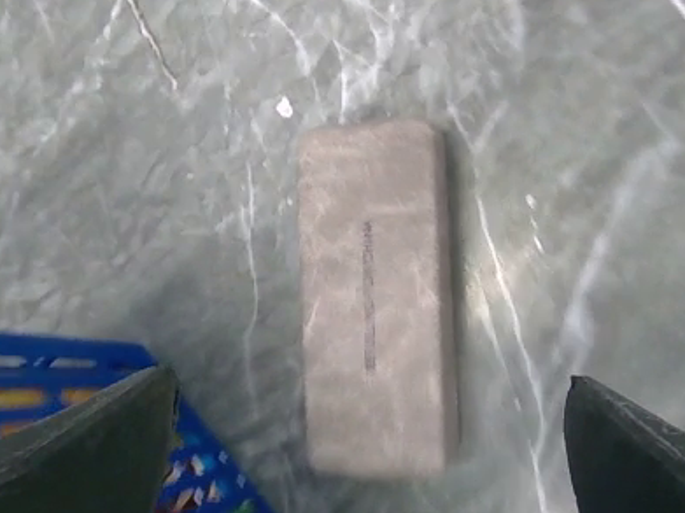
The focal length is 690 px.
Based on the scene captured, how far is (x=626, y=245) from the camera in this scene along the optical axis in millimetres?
301

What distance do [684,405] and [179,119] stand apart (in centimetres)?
29.2

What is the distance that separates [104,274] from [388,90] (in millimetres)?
189

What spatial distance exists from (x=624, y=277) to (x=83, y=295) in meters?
0.29

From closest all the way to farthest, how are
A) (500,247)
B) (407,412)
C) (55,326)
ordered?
1. (407,412)
2. (500,247)
3. (55,326)

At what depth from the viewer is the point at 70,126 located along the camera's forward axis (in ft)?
1.34

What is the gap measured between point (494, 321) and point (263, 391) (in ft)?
0.41

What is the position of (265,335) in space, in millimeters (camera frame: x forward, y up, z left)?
(360, -41, 40)

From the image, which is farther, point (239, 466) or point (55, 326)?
point (55, 326)

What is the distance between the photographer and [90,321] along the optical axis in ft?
1.31

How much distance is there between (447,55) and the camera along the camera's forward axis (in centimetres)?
33.4

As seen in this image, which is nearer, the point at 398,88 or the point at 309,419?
the point at 309,419

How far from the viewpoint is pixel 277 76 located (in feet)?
1.20

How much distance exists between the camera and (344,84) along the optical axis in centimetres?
35.2

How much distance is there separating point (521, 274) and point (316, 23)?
164 mm

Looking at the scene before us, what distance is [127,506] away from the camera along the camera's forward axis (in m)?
0.12

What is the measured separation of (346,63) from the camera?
352 millimetres

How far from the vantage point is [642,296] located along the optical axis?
297mm

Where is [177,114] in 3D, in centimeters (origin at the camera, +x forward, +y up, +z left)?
(38.4, 7.6, 8.8)

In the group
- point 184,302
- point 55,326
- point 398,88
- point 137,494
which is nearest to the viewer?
point 137,494

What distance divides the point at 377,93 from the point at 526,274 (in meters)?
0.12

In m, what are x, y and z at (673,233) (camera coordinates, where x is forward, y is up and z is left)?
(0.294, 0.010, -0.147)
